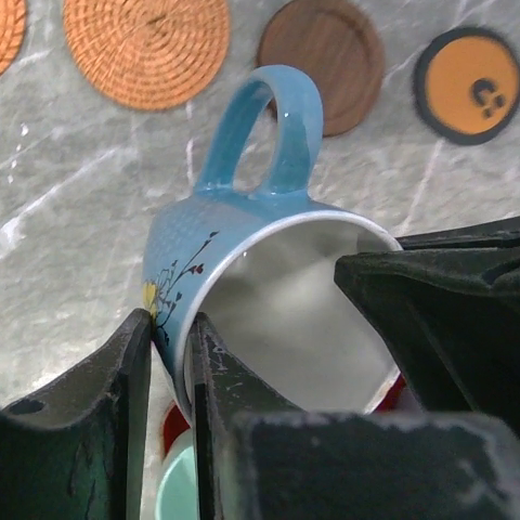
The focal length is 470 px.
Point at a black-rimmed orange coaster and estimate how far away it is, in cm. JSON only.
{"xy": [468, 75], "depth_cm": 33.2}
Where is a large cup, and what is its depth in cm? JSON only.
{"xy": [264, 271], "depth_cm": 18.4}
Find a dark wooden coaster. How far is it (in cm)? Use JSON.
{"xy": [322, 40], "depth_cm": 30.2}
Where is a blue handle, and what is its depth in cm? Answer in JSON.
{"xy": [280, 81], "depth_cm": 13.6}
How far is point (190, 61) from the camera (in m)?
0.288
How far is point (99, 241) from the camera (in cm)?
29.8
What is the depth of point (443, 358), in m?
0.119
